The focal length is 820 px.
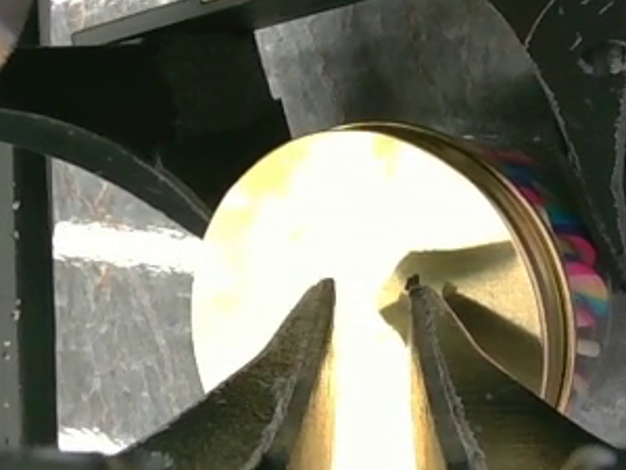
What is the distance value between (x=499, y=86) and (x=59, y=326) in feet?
0.66

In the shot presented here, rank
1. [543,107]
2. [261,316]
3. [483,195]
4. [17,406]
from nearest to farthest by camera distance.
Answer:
1. [483,195]
2. [261,316]
3. [543,107]
4. [17,406]

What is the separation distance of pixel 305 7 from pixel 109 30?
0.04m

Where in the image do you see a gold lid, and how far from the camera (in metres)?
(266,264), 0.171 metres

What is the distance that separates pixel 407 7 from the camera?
224mm

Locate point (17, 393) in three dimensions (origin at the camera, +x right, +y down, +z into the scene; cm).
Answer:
(-12.0, 6.5, 34.7)

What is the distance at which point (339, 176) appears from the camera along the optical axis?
0.523 ft

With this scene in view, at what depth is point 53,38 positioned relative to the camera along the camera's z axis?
0.31 meters

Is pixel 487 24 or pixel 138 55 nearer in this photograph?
pixel 138 55

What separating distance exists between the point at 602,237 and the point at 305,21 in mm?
115

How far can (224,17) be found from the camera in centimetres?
18.4

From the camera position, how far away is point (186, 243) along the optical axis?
0.28m

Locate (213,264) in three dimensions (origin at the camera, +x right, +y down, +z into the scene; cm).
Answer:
(-2.1, 0.6, 17.9)

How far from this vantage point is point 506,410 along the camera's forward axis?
9.1 centimetres

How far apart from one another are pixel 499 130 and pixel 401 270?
75 millimetres

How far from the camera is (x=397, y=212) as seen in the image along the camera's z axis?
0.15m

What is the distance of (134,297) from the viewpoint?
30.1 centimetres

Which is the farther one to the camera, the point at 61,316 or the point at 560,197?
the point at 61,316
